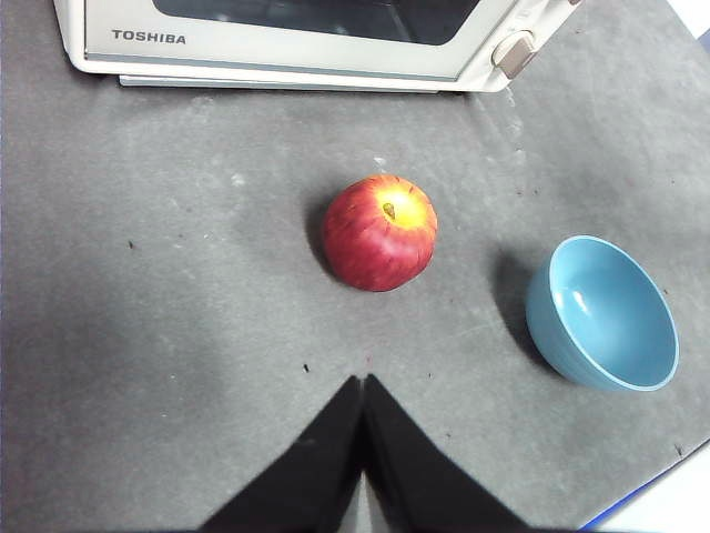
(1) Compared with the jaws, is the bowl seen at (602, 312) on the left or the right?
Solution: right
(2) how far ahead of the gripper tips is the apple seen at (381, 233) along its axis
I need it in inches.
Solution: 7.2
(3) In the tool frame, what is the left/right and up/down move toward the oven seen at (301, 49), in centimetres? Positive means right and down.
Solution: (-4.4, -9.0)
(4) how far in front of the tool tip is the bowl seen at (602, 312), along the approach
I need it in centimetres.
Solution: 28.0
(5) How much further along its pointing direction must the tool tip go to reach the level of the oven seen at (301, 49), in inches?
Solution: 11.0
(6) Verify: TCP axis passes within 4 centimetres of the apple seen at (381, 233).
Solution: Yes.
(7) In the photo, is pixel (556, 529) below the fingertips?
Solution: Yes.
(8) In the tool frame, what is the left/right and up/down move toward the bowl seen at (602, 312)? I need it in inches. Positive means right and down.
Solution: (7.9, 4.5)
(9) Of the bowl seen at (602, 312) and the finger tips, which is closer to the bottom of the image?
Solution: The finger tips.
